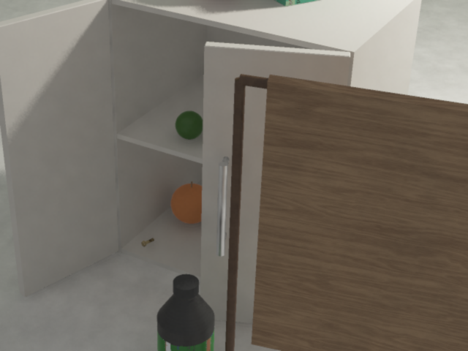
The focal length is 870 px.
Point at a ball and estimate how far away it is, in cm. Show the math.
Position in the image: (189, 125)
Edges: (189, 110), (189, 139)
Size in the image = 139 − 110 = 29 px
True size ≈ 3.9 cm
Distance from the camera = focal length × true size ÷ size in the image = 870 × 3.9 ÷ 29 = 117.0 cm
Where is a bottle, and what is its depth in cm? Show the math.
Position in the image: (186, 319)
Edges: (158, 312), (213, 312)
Size in the image = 213 − 158 = 55 px
True size ≈ 6.4 cm
Distance from the camera = focal length × true size ÷ size in the image = 870 × 6.4 ÷ 55 = 101.2 cm
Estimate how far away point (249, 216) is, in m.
1.099
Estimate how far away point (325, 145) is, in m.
0.831
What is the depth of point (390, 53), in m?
1.120
